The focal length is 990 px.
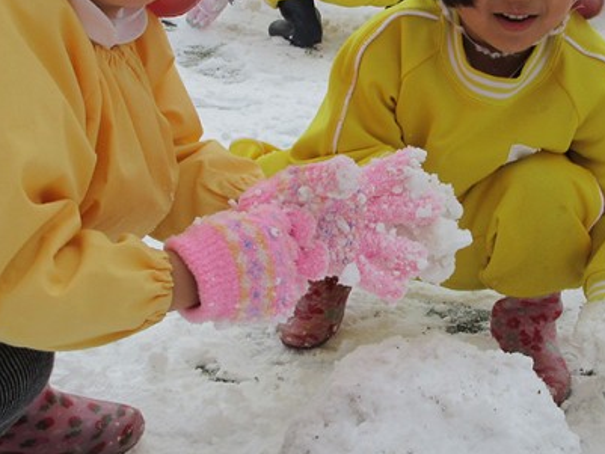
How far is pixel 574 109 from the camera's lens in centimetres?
173

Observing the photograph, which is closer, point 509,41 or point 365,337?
point 509,41

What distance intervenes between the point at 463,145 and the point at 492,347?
422 millimetres

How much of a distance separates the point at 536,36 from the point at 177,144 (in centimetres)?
62

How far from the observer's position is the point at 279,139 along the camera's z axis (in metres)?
2.93

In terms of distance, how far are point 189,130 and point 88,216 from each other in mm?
324

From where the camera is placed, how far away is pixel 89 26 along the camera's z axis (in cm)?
133

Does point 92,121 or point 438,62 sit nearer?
point 92,121

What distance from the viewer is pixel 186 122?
163 centimetres

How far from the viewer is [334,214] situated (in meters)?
1.40

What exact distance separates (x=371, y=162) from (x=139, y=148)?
331mm

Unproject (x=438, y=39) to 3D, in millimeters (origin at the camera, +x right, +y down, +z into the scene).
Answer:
(248, -342, 1772)

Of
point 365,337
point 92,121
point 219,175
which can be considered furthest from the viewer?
point 365,337

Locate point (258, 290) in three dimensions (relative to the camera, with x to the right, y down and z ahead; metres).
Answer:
(-0.05, 0.08, 1.25)

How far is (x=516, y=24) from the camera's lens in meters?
1.60

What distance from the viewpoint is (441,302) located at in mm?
2100

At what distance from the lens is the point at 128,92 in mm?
1435

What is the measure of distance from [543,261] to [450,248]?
0.39 m

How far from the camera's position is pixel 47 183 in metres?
1.14

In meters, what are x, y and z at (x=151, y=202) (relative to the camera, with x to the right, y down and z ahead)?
(-0.22, -0.04, 1.48)

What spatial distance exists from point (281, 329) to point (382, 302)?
0.90 ft

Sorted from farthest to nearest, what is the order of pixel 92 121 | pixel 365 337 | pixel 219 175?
pixel 365 337
pixel 219 175
pixel 92 121
